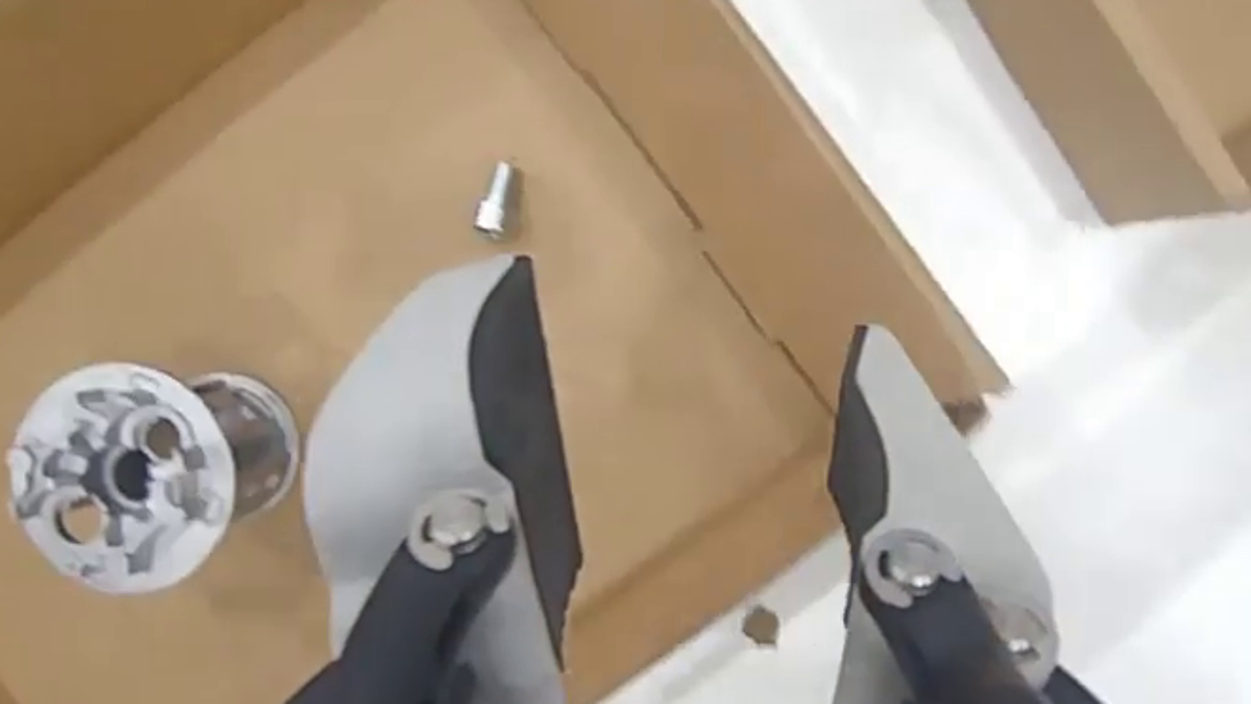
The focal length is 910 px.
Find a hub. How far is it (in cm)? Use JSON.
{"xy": [119, 480], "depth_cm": 23.0}
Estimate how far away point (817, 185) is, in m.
0.208
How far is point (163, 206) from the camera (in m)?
0.283
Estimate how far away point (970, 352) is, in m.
0.200
